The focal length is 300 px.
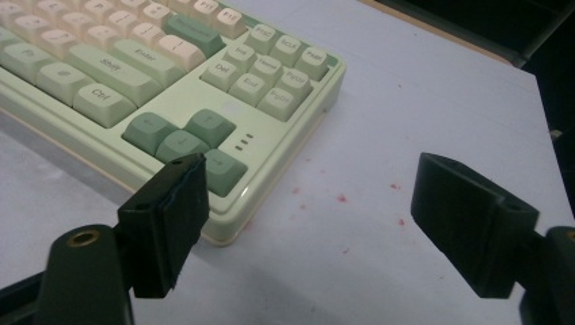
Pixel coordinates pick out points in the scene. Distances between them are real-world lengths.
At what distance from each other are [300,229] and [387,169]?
3.15 inches

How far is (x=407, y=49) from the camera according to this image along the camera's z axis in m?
0.328

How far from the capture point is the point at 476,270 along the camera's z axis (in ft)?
0.241

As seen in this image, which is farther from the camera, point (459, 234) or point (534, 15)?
point (534, 15)

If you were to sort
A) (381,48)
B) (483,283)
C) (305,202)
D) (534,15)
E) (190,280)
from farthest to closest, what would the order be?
(534,15)
(381,48)
(305,202)
(190,280)
(483,283)

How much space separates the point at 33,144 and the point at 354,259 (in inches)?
6.75

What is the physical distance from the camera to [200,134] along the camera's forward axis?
14.1cm

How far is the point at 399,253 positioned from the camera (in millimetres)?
157

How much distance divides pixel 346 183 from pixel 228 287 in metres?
0.091

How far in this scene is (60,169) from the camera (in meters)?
0.142

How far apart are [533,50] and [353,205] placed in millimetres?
1589

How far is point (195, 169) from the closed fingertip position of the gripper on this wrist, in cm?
4.3

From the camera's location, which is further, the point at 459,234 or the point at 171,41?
the point at 171,41

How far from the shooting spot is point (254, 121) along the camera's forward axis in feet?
0.520

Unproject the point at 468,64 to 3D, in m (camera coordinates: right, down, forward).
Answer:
(0.211, -0.114, 0.340)

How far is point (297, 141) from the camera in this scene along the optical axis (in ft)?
0.551

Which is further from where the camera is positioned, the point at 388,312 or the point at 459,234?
the point at 388,312

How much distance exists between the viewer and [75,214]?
5.12 inches

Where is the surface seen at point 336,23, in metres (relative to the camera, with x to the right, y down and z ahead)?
(0.056, -0.156, 0.329)

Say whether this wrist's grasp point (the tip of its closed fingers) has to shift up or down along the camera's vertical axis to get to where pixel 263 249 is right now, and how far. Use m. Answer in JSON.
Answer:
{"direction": "down", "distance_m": 0.035}

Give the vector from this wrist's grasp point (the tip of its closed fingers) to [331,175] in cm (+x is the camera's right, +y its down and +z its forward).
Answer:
(1.9, 0.1, 6.9)

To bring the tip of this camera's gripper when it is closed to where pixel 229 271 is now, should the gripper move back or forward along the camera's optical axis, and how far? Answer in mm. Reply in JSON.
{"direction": "forward", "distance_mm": 18}

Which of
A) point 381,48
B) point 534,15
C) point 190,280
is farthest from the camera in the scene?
point 534,15

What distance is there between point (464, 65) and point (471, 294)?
27.9cm

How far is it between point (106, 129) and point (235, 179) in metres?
0.065

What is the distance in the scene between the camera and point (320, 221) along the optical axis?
0.519 feet

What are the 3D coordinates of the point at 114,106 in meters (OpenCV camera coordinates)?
(-0.081, -0.027, 0.139)
